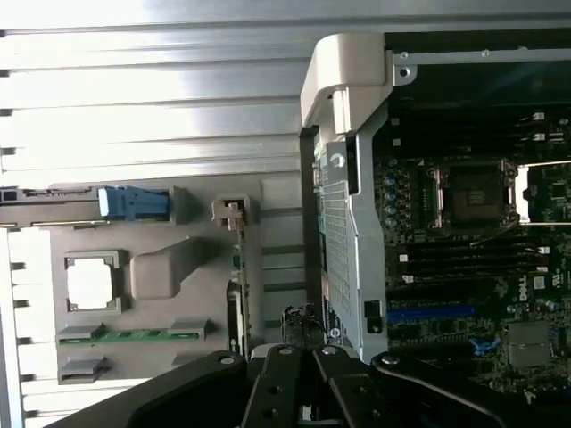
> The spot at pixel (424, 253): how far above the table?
about 19 millimeters
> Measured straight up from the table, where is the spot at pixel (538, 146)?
about 16 millimeters
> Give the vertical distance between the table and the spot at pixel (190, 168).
about 0 millimeters
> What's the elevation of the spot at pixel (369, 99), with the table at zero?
about 165 millimeters
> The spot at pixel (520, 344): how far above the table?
about 19 millimeters
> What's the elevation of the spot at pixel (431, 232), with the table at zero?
about 17 millimeters
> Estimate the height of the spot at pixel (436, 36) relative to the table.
about 167 millimeters
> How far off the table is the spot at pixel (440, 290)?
about 16 millimeters
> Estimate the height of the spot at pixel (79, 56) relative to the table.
about 0 millimeters
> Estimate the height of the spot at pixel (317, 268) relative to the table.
about 17 millimeters
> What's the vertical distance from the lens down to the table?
about 371 millimeters
